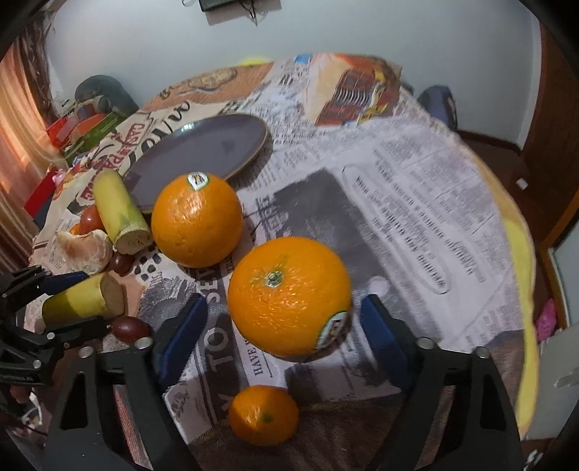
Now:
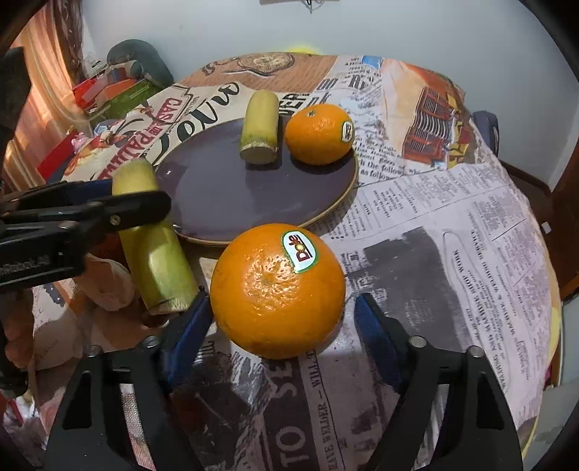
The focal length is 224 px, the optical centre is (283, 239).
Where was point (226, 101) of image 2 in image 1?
[179, 118]
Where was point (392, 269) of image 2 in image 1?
[294, 199]
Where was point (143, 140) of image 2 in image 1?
[115, 160]
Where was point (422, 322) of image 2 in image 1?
[323, 232]
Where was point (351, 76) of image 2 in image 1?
[282, 76]
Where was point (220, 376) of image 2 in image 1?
[164, 295]
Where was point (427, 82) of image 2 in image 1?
[352, 65]
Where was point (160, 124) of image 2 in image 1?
[128, 146]
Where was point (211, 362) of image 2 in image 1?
[159, 286]
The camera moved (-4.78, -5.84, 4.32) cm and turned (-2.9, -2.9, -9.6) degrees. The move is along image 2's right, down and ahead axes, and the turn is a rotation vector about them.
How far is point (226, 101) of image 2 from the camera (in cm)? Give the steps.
Match in image 1: (179, 118)
Lens distortion: too large to triangulate
Depth ≈ 31.9 cm
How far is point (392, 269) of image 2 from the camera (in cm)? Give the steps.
Match in image 1: (294, 199)
Lens distortion: too large to triangulate
Depth ≈ 13.5 cm
